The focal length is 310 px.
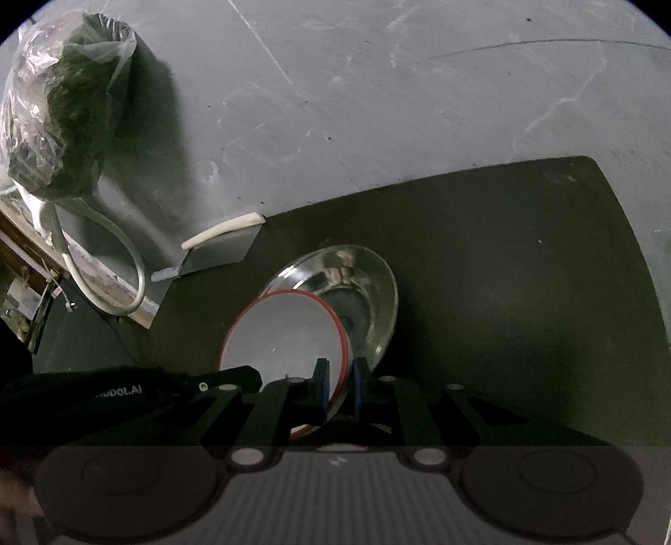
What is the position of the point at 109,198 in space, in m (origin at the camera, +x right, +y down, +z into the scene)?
(-0.506, -0.214, 0.524)

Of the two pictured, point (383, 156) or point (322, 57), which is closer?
point (322, 57)

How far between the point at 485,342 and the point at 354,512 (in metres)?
0.211

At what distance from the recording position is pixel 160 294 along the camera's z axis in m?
0.744

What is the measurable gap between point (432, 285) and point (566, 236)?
5.54 inches

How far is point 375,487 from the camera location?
4.6 cm

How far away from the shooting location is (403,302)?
11.03 inches

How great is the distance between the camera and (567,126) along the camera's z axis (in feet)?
0.802

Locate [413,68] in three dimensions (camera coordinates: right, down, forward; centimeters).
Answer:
(7.6, -23.4, 25.4)

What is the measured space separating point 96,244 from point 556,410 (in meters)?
0.860

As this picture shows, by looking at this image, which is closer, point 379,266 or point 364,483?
point 364,483

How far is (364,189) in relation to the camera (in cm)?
41.4

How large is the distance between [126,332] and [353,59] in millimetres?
1105

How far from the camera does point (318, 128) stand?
34.3 cm

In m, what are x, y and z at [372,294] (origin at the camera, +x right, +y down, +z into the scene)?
(0.029, -0.001, 0.275)

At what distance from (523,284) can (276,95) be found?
33.3 centimetres

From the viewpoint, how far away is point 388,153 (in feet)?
1.165

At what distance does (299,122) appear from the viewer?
340mm

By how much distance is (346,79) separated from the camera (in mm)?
281

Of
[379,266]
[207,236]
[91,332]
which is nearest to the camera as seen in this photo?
[379,266]

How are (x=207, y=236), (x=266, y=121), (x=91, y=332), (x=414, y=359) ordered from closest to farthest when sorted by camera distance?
(x=414, y=359) → (x=266, y=121) → (x=207, y=236) → (x=91, y=332)

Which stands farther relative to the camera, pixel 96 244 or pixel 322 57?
pixel 96 244

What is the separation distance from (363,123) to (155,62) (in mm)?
295
